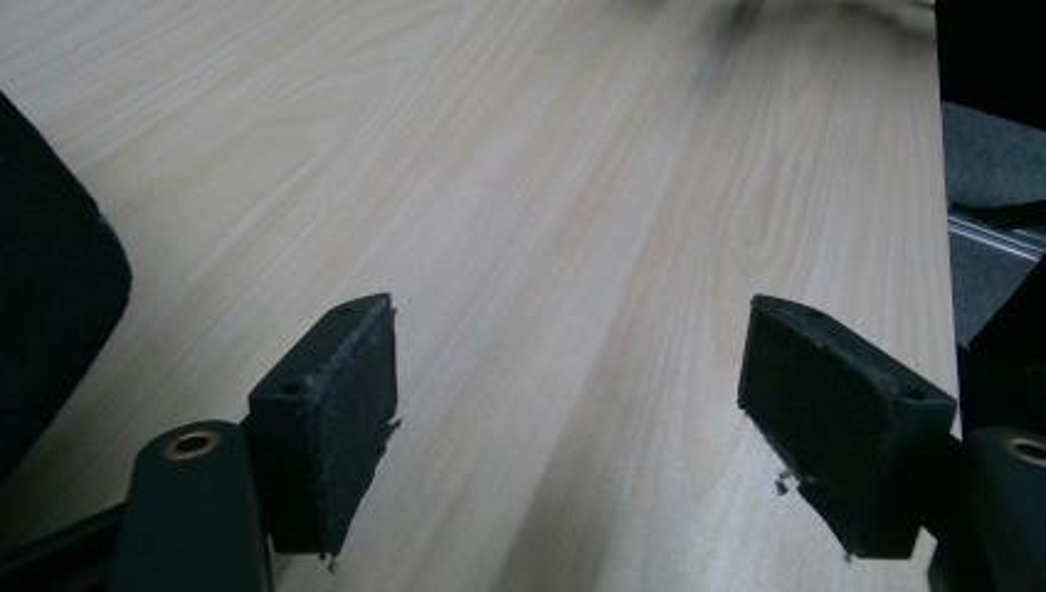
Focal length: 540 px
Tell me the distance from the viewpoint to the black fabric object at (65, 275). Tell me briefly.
From the lens, the black fabric object at (65, 275) is about 69 mm away.
